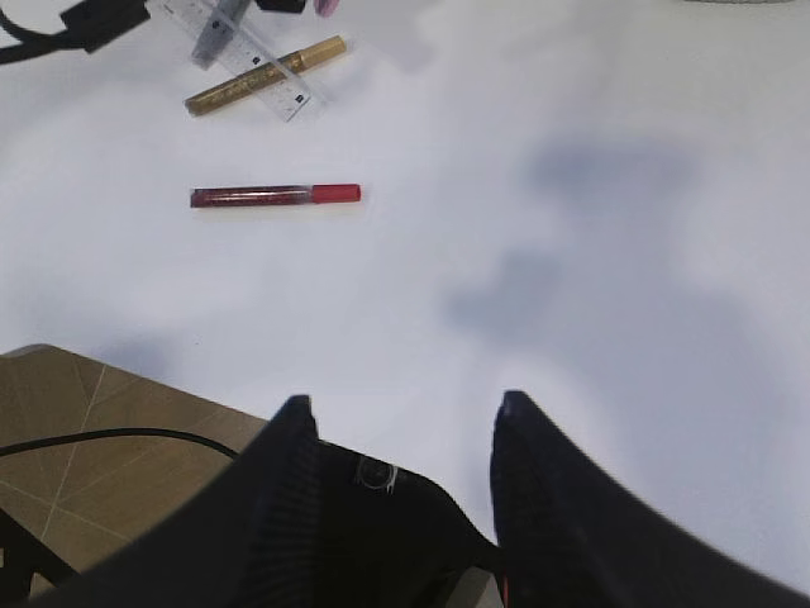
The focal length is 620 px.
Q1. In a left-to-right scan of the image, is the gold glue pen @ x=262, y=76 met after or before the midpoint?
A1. before

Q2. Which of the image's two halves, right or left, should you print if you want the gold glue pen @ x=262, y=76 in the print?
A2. left

